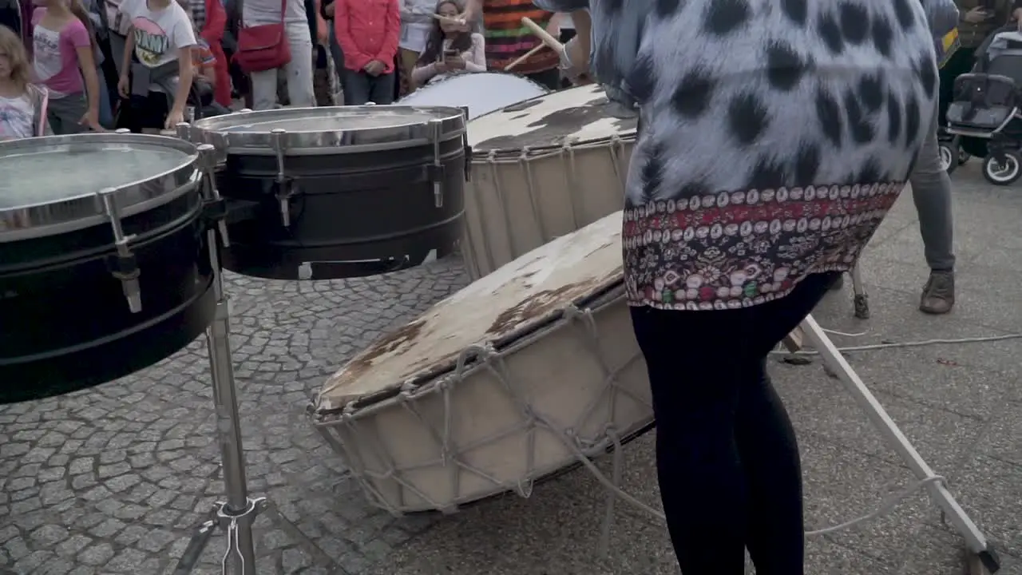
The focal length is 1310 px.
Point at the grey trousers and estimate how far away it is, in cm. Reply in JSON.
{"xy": [933, 204], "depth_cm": 343.0}
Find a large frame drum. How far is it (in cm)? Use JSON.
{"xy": [496, 381], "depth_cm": 205.6}
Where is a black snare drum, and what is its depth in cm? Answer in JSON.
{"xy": [338, 188], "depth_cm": 196.4}
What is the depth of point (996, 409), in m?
2.890
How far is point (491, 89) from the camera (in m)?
4.023
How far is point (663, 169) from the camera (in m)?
1.705
